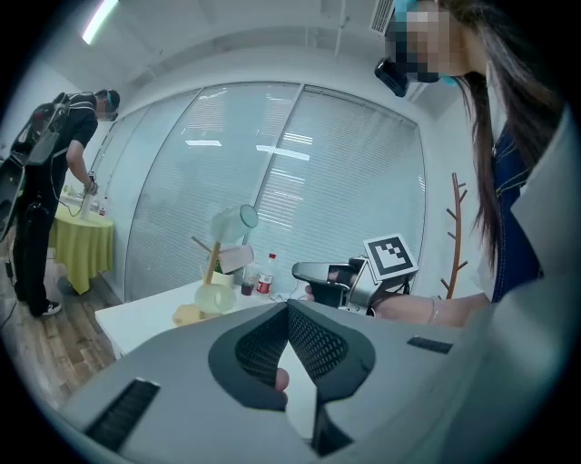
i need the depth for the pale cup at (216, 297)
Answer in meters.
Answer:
Roughly 0.275 meters.
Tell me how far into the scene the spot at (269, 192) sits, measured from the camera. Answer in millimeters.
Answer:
Looks like 759 millimeters.
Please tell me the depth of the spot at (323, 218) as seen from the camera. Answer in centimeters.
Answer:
It's roughly 73.8 centimeters from the lens.
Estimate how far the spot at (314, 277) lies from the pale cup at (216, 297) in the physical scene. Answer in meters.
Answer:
Roughly 0.237 meters.
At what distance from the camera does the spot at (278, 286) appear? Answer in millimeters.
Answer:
Roughly 711 millimeters from the viewpoint.
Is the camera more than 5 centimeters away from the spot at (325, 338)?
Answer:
Yes
